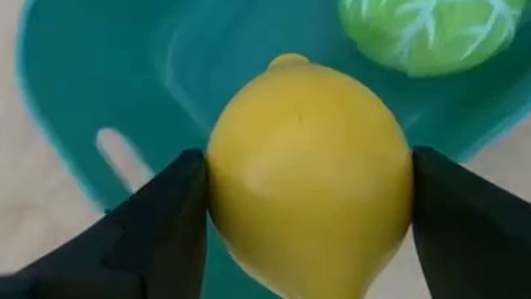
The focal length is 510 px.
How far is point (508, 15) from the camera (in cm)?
12.0
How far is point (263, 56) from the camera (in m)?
0.18
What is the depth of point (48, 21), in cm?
13.6
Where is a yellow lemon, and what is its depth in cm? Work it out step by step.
Location: (310, 184)
Endpoints: (249, 274), (369, 89)
Span in the image = sqrt((369 - 249)**2 + (274 - 89)**2) = 221 px
Actual span ~ 4.3 cm
Depth = focal length * actual span / span in the image = 510 * 4.3 / 221 = 9.9 cm
